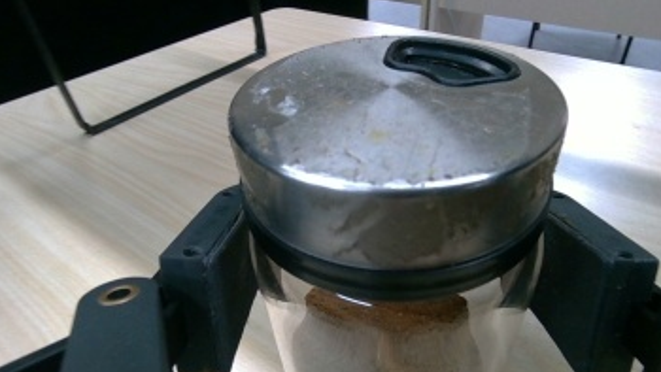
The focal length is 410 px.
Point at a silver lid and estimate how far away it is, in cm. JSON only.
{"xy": [397, 163], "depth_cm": 4.7}
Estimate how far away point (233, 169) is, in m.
0.279
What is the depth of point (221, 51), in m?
0.460
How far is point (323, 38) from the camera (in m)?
0.485
